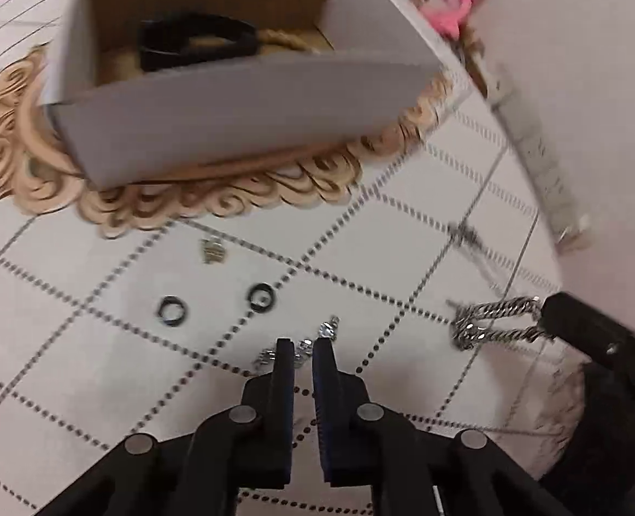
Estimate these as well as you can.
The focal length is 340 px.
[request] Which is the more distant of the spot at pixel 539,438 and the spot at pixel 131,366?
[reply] The spot at pixel 539,438
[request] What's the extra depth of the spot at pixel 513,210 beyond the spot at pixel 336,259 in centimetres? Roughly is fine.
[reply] 6 cm
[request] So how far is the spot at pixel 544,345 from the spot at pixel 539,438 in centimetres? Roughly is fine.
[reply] 7 cm
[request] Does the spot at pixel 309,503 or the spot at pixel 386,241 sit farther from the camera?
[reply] The spot at pixel 386,241
